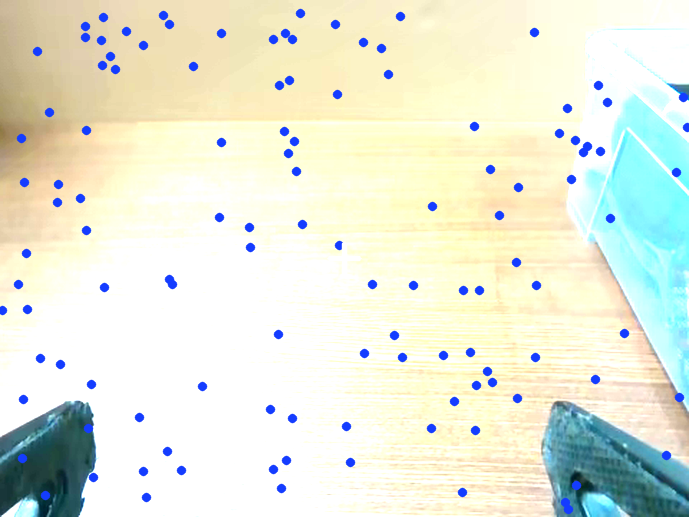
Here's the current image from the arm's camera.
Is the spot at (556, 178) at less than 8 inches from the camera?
no
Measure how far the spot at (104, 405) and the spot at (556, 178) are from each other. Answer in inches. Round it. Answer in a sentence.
The segment joining the spot at (104, 405) and the spot at (556, 178) has a length of 17 inches.
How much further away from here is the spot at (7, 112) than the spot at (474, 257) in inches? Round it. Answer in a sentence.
The depth offset of the spot at (7, 112) relative to the spot at (474, 257) is 9 inches.
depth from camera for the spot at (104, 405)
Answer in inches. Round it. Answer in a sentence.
The camera's distance to the spot at (104, 405) comes out to 10 inches.
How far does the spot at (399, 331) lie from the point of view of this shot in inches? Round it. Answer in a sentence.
The estimated depth of the spot at (399, 331) from the camera is 12 inches.
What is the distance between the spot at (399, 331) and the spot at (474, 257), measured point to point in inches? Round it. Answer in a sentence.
The 3D distance between the spot at (399, 331) and the spot at (474, 257) comes to 4 inches.
